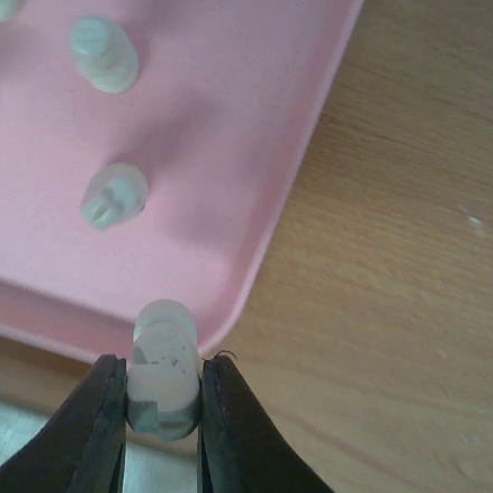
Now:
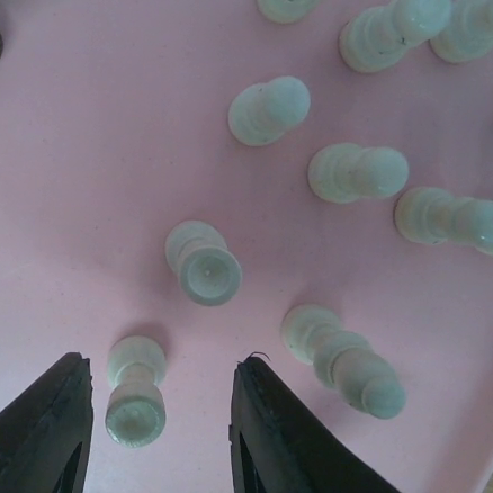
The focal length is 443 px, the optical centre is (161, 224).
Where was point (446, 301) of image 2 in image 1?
[248, 24]
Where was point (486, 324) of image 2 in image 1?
[294, 46]
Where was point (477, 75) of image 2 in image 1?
out of view
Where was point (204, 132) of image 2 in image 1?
out of view
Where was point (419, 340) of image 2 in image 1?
[226, 68]
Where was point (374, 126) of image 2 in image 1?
out of view
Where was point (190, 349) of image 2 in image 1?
[6, 95]
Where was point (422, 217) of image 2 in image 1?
out of view
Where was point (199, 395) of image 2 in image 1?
[22, 140]
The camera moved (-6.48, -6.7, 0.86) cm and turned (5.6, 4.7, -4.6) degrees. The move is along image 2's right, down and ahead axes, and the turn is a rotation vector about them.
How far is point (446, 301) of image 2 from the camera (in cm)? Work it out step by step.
Match in image 1: (248, 24)
Lens distortion: small
With the camera's turn undone = (248, 24) rotated by (-5.6, -4.7, 4.6) degrees = (222, 82)
Shift in x = 222 − 446 = -224 px
Pixels from centre = 222 − 161 = 61 px
Depth = (focal length × move right − pixels from centre × move ahead) ÷ shift = (443 × (-6.48) − 61 × 0.86) ÷ (-224) = (-2870.64 − 52.46) ÷ (-224) = -2923.1 ÷ (-224) = 13.0 cm
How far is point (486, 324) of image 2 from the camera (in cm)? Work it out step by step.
Match in image 1: (294, 46)
Lens distortion: too large to triangulate
Estimated depth ≈ 13.0 cm
